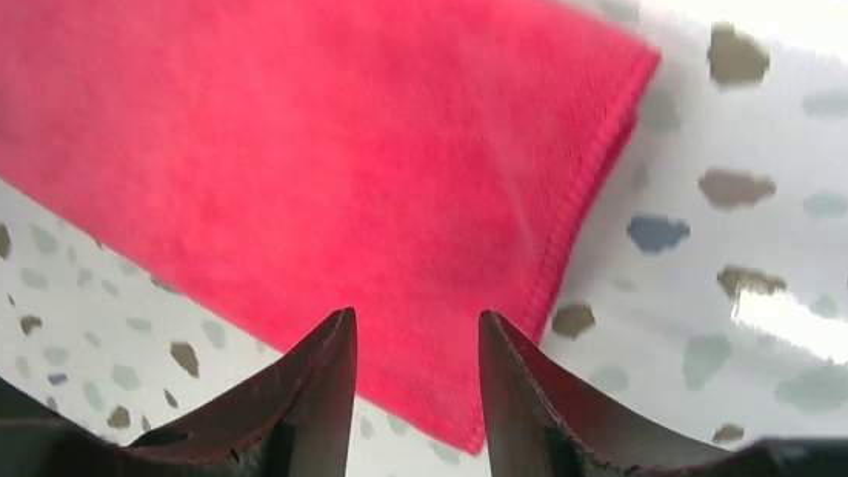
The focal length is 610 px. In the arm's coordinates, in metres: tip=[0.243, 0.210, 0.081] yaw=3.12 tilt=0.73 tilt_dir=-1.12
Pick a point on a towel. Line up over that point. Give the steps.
Towel: at (305, 113)
Where the gripper would land: (484, 267)
Offset right in the picture ≈ -0.067 m
Offset up in the picture ≈ 0.050 m
Picture right, in the arm's axes = (cos(yaw), sin(yaw)) = (cos(3.12), sin(3.12)) = (-1.000, 0.022)
Picture up, in the arm's axes = (-sin(yaw), cos(yaw)) = (-0.022, -1.000)
Move = offset right × picture right + offset up × picture up = -0.067 × (-1.000, 0.022) + 0.050 × (-0.022, -1.000) = (0.066, -0.051) m
Goal = tip + move = (0.243, 0.210) + (0.066, -0.051) = (0.309, 0.159) m
Length of the move = √(0.066² + (-0.051)²) = 0.083 m
Lined up before the move (within 0.02 m)? 0.083 ≥ 0.02, so no
